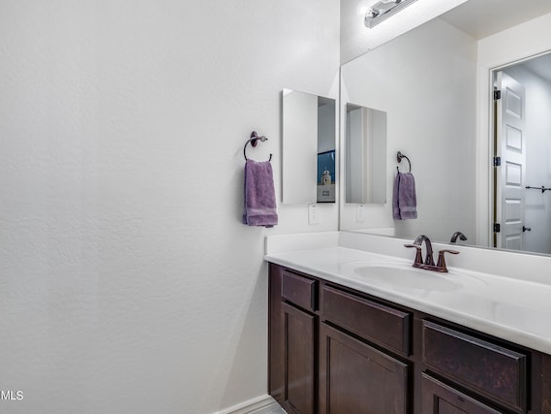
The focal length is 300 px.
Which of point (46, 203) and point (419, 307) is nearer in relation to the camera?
point (419, 307)

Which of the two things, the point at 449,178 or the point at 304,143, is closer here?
the point at 449,178

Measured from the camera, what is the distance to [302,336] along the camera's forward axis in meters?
1.42

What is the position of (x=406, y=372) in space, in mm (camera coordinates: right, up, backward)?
(406, -516, -963)

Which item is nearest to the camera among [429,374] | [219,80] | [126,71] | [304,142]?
[429,374]

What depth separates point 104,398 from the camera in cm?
129

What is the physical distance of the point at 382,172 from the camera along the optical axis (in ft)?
5.95

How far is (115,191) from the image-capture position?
1292 millimetres

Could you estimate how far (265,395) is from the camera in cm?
173

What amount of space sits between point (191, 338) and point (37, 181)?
0.97 meters

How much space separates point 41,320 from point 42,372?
21cm

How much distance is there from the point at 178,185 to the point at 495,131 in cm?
140

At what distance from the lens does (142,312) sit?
53.8 inches

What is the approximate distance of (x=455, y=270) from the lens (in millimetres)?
1379

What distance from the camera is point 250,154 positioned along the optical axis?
64.9 inches

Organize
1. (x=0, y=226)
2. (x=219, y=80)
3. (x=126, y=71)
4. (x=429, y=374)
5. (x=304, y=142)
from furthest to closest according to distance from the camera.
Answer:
(x=304, y=142)
(x=219, y=80)
(x=126, y=71)
(x=0, y=226)
(x=429, y=374)

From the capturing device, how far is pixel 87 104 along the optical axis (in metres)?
1.23

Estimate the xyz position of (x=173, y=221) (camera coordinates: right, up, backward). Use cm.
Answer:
(-49, -7, -143)

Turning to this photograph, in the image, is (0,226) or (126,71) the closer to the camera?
(0,226)

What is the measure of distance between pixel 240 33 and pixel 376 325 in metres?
1.53

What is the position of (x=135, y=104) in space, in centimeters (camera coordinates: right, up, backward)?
(-62, 46, -133)

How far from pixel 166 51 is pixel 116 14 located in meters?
0.23

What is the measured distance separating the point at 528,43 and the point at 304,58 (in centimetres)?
105
